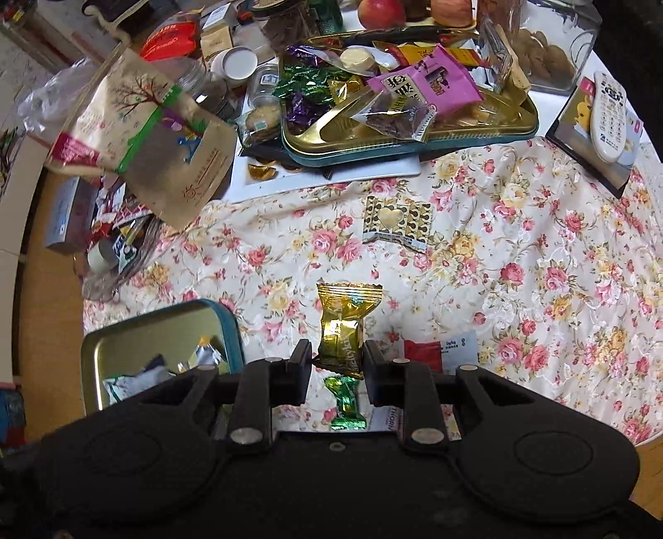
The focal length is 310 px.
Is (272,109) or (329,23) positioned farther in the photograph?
(329,23)

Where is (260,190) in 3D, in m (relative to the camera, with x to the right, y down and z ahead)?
(-0.093, -0.096, 0.348)

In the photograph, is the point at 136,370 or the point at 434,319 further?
the point at 136,370

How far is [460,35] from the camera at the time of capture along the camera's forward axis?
1.029 ft

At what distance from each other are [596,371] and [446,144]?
295 mm

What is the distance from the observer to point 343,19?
413 millimetres

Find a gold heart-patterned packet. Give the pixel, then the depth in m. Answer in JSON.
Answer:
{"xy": [396, 222], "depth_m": 0.300}

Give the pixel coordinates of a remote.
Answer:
(613, 120)

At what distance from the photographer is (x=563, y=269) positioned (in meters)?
0.265

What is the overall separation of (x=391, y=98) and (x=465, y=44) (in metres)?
0.192

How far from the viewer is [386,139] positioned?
0.291 m

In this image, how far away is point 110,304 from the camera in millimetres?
389

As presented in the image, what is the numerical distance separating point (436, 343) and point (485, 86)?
0.994ft

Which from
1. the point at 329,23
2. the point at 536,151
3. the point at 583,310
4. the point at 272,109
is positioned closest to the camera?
the point at 583,310

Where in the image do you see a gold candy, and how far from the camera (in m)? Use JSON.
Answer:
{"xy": [343, 326], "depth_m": 0.135}

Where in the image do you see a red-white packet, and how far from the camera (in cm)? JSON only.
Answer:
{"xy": [435, 353], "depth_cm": 27.1}

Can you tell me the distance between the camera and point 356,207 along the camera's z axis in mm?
336

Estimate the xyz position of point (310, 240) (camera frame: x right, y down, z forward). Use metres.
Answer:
(-0.031, -0.035, 0.339)

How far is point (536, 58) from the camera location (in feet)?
0.924

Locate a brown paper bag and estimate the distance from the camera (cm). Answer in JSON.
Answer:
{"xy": [158, 141], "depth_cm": 30.1}

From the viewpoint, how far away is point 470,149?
11.61 inches

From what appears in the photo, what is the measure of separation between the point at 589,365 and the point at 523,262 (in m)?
0.138

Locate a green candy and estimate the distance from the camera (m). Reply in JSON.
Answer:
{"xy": [346, 400], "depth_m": 0.277}
